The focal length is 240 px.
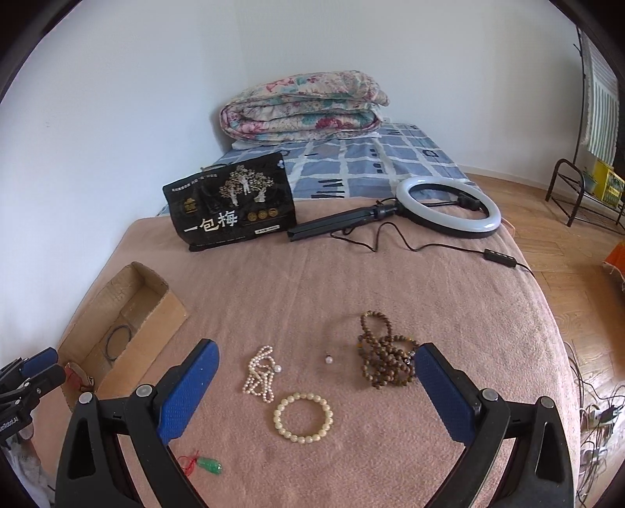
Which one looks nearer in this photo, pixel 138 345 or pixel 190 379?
pixel 190 379

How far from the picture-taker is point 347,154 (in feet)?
2.592

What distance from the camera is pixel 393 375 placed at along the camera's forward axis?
23.4 cm

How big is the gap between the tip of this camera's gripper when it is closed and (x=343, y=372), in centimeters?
14.8

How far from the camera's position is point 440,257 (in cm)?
36.2

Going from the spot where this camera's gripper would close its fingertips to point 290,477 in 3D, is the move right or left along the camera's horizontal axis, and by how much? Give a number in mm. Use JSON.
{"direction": "left", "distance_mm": 26}

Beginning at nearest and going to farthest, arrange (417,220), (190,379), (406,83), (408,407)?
(190,379)
(408,407)
(417,220)
(406,83)

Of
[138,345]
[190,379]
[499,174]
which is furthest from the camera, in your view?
[499,174]

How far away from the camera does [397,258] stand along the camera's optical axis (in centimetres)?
37.2

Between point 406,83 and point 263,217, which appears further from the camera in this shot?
point 406,83

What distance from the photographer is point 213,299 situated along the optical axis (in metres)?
0.352

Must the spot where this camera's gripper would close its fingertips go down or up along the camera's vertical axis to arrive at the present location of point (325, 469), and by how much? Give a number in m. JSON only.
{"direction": "down", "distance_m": 0.158}

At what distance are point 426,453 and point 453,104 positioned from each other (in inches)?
66.12

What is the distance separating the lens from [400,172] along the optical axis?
0.644 m

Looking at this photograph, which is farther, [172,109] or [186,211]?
[172,109]

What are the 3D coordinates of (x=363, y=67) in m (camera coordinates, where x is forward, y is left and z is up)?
(0.998, -0.278, 1.180)

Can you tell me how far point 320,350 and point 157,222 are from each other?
57.2 centimetres

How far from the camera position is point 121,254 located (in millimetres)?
484

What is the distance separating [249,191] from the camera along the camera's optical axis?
1.306 feet

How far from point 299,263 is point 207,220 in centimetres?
19.7

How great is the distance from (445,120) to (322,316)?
5.049 ft

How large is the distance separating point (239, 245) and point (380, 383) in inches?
13.61

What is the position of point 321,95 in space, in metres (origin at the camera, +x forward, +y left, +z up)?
(0.794, -0.026, 0.722)

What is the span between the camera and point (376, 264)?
36.9 centimetres

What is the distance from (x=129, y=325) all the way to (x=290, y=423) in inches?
12.62

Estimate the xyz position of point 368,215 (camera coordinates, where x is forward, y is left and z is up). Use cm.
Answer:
(43.3, -10.0, 10.5)

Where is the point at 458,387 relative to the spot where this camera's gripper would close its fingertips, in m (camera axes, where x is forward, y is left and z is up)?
(-0.061, -0.051, -0.006)
